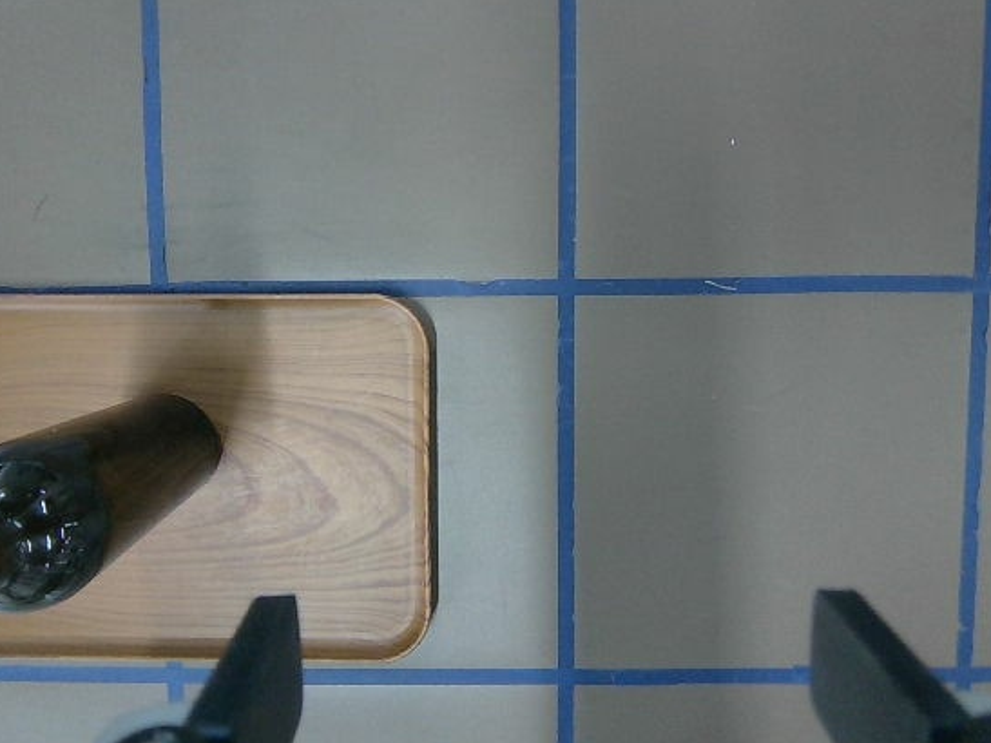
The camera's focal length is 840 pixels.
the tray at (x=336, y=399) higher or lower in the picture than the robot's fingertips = higher
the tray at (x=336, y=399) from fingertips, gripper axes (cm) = 10.5 left, 3.4 down, 34.4 forward
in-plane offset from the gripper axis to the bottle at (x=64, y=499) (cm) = 19.0 left, 4.2 down
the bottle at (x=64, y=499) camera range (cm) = 35.2
